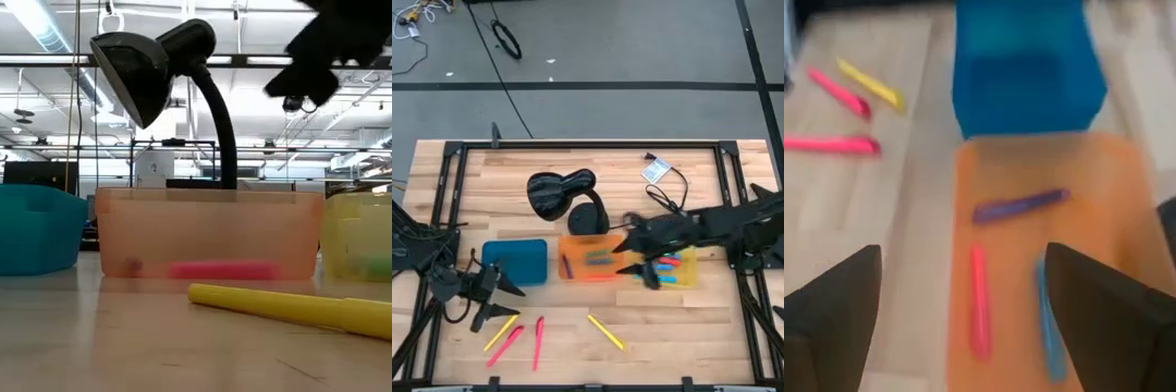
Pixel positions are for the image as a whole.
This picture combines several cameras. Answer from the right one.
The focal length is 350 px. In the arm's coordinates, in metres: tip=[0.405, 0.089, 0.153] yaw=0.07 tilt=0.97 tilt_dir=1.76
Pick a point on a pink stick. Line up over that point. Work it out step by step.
Pink stick: pixel (979, 299)
Going straight down, the gripper lands at: (986, 360)
Error right in the image ≈ -0.002 m
Error up in the image ≈ 0.042 m
Image right, in the arm's axes = (cos(yaw), sin(yaw)) = (cos(0.07), sin(0.07)) = (0.998, 0.070)
Image up, in the arm's axes = (-sin(yaw), cos(yaw)) = (-0.070, 0.998)
Move = error right × image right + error up × image up = -0.002 × (0.998, 0.070) + 0.042 × (-0.070, 0.998) = (-0.005, 0.042) m
Goal = tip + move = (0.405, 0.089) + (-0.005, 0.042) = (0.400, 0.131) m
Length of the move = √((-0.005)² + 0.042²) = 0.042 m
Lined up already (within 0.02 m)? 0.042 ≥ 0.02, so no
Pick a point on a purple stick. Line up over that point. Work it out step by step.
Purple stick: pixel (1018, 205)
Going straight down, the gripper lands at: (986, 360)
Error right in the image ≈ 0.037 m
Error up in the image ≈ 0.121 m
Image right, in the arm's axes = (cos(yaw), sin(yaw)) = (cos(0.07), sin(0.07)) = (0.998, 0.070)
Image up, in the arm's axes = (-sin(yaw), cos(yaw)) = (-0.070, 0.998)
Move = error right × image right + error up × image up = 0.037 × (0.998, 0.070) + 0.121 × (-0.070, 0.998) = (0.028, 0.123) m
Goal = tip + move = (0.405, 0.089) + (0.028, 0.123) = (0.433, 0.212) m
Length of the move = √(0.028² + 0.123²) = 0.126 m
Lined up already (within 0.02 m)? 0.126 ≥ 0.02, so no
